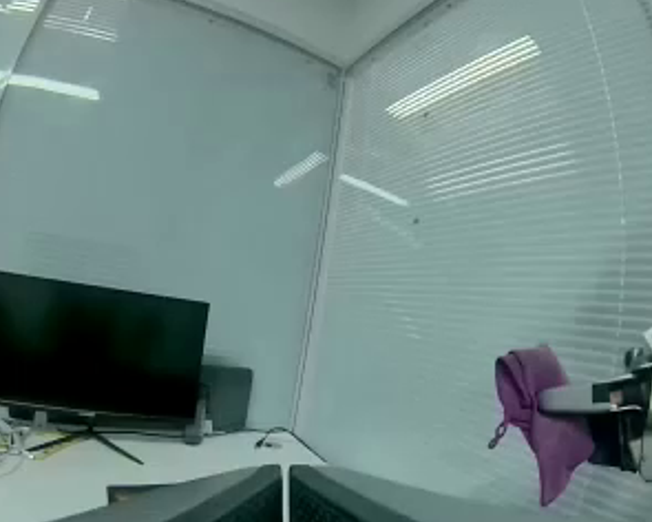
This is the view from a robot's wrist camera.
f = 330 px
> Let me know the depth of the spot at (169, 175). Report lengths in cm. Tell me briefly.
Maybe 105.8 centimeters.
> Between the spot at (169, 175) and the spot at (120, 317), what's the distance? Report lengths in cm. Tell me briefly.
The distance is about 52.1 centimeters.
> Work out how far the spot at (36, 456) is from the camera's viewpoint. Report lengths in cm. Tell me briefly.
About 56.4 centimeters.
> What's the camera depth reading for the spot at (211, 421)? Report lengths in cm. Tell me briefly.
101.6 centimeters from the camera.
> closer one? the spot at (51, 487) / the spot at (250, 217)
Tell me briefly.
Going with the spot at (51, 487).
